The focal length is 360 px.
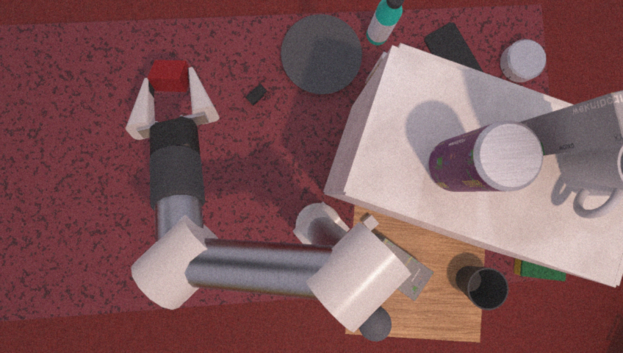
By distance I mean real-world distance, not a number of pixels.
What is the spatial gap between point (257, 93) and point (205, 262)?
0.462 meters

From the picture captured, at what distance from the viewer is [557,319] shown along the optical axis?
1392mm

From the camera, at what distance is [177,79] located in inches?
20.77

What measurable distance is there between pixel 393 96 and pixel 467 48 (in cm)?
44.4

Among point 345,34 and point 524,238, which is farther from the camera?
point 345,34

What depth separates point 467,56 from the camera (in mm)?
787

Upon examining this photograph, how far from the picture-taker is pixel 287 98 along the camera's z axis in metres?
0.773

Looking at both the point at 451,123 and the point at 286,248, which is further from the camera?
the point at 451,123

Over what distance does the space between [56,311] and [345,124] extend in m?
0.700

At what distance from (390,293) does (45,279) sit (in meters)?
0.733

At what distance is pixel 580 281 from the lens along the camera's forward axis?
1.403 meters

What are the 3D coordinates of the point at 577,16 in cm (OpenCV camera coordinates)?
(105.7, -63.6, 145.1)

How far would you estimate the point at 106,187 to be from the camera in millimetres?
748

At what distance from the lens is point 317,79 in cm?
77.3

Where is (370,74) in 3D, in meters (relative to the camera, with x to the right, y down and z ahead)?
(0.117, -0.201, 0.720)

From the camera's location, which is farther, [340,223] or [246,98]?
[246,98]

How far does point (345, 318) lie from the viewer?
1.053 ft
